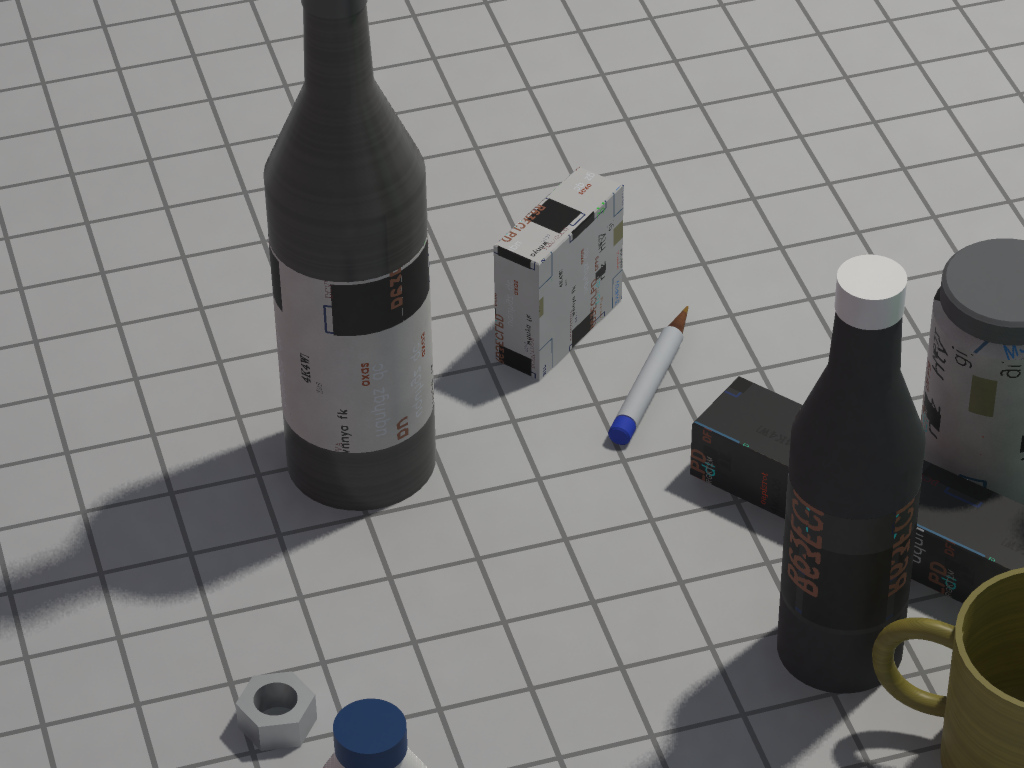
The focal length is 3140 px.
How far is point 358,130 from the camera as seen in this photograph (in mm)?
1432

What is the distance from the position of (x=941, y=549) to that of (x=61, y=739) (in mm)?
426

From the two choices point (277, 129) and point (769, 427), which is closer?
point (769, 427)

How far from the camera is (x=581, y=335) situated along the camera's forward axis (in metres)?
1.661

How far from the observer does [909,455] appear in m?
1.388

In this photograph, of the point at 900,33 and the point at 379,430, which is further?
the point at 900,33

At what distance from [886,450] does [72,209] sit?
0.566m

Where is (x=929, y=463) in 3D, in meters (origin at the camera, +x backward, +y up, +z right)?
(-1.538, -0.039, 0.204)

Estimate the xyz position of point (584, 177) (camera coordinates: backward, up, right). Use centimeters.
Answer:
(-163.8, 10.8, 3.8)

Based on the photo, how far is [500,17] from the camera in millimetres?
1879

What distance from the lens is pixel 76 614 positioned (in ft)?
4.984

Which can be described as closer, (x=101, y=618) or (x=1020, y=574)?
(x=1020, y=574)

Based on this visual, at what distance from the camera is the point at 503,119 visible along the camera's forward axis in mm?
1805

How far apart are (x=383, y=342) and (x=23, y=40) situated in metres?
0.471

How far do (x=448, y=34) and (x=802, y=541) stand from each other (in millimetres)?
550

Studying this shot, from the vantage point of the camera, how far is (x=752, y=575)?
5.032 ft

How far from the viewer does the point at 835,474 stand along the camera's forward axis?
1.384 m
